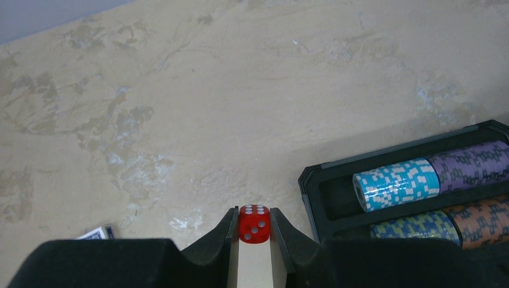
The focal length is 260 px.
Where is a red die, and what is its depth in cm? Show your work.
Location: (254, 224)
Edge pixels: (254, 204), (254, 243)
Span in the image = 243 - 204 = 39 px
Actual span ≈ 1.9 cm
Distance from the camera = focal length · actual span / span in the image = 260 · 1.9 / 39 = 12.7 cm
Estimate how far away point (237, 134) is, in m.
0.34
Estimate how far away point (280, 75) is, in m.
0.35
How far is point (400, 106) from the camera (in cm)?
31.7
